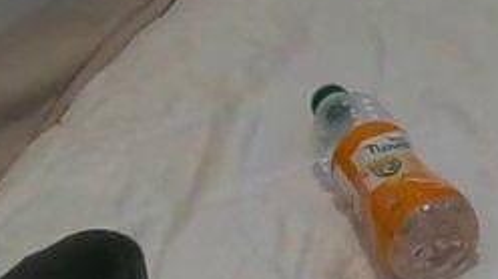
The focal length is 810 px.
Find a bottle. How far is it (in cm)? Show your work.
Pixel: (416, 219)
Opposite edges: (352, 214), (417, 157)
Span in the image = √((417 - 352)² + (214 - 157)²) = 86 px
True span ≈ 5.1 cm
Distance from the camera = focal length · true span / span in the image = 810 · 5.1 / 86 = 48.0 cm
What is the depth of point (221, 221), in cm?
53.4
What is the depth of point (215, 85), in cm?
72.7
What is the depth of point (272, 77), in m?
0.726
